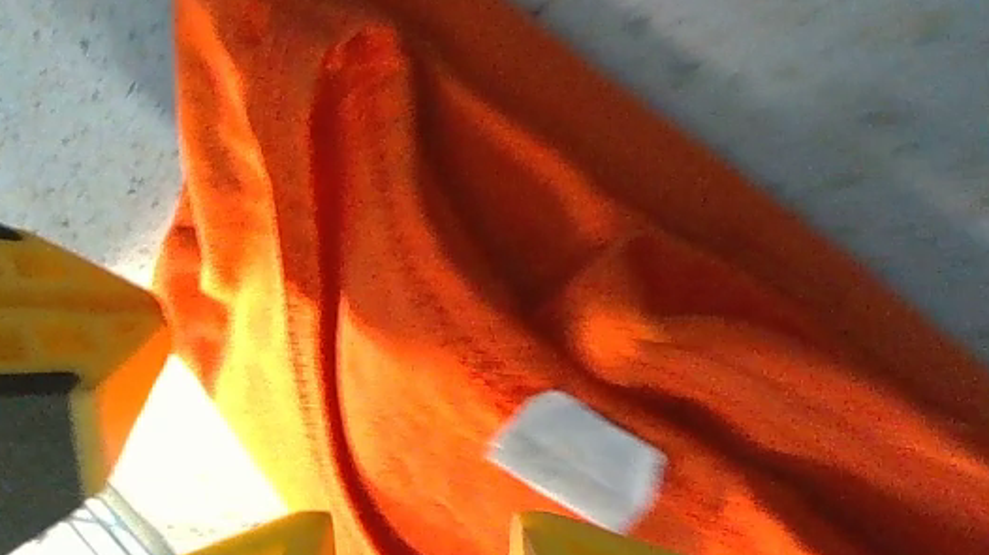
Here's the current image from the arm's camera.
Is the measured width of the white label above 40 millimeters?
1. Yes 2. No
2. No
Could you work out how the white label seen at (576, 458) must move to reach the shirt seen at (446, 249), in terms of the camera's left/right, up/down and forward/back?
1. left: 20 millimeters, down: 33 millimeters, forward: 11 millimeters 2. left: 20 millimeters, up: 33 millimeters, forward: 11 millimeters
2. left: 20 millimeters, up: 33 millimeters, forward: 11 millimeters
